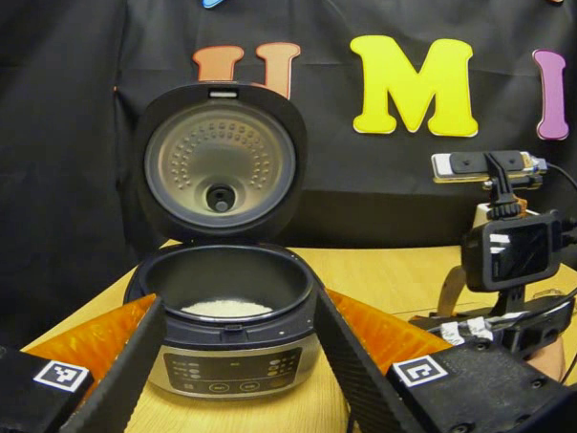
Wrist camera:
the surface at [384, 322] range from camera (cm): 12
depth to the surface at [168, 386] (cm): 23
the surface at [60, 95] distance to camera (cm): 62
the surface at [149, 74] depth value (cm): 74
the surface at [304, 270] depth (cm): 34
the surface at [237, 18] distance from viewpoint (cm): 69
